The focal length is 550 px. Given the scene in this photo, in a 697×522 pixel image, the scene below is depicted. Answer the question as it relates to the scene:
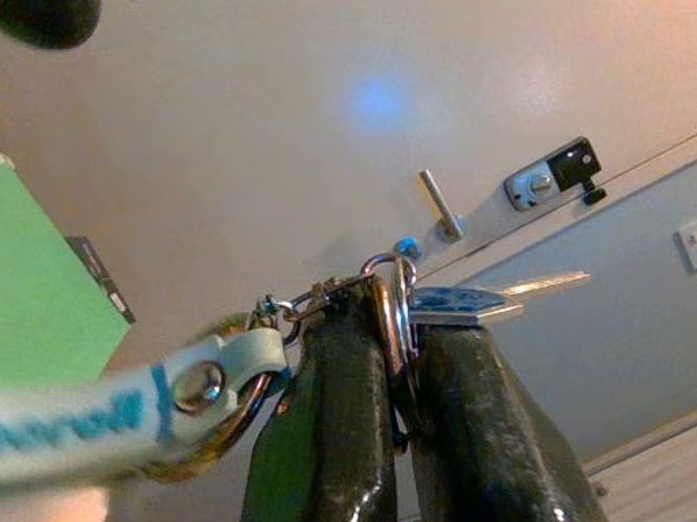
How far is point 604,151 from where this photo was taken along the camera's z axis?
3.189ft

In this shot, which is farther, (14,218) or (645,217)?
(645,217)

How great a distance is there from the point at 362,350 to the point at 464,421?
0.058 ft

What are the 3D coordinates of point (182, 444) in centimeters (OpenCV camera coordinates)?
(-3.1, 3.4, 9.9)

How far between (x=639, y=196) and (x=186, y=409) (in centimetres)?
102.9

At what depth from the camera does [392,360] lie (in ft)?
0.26

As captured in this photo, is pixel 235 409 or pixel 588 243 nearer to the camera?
pixel 235 409

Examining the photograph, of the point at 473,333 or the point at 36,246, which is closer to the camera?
the point at 473,333

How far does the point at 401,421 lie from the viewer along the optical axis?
8.0 centimetres

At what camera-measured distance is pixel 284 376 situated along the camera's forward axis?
0.10 meters

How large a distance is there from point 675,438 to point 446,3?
2.462 ft

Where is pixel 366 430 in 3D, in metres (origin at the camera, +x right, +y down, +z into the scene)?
(0.002, 0.020, 0.063)

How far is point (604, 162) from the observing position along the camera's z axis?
38.36 inches

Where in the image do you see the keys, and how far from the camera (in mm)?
[449,303], 88 mm

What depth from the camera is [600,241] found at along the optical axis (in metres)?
0.98

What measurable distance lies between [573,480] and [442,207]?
92.7 cm

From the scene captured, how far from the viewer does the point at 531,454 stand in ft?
0.20

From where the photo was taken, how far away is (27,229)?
58.5 cm
